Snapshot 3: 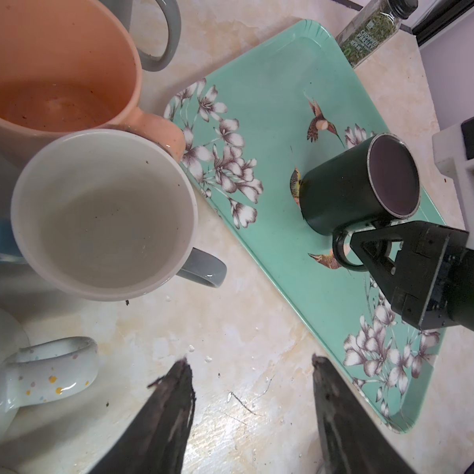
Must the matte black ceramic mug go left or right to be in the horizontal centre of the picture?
left
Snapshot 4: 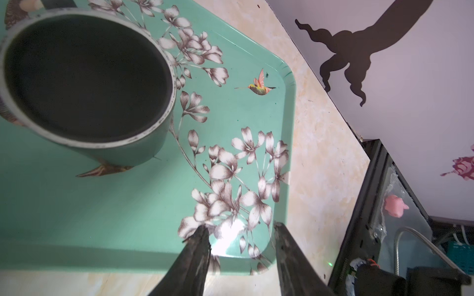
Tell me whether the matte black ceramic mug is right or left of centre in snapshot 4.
left
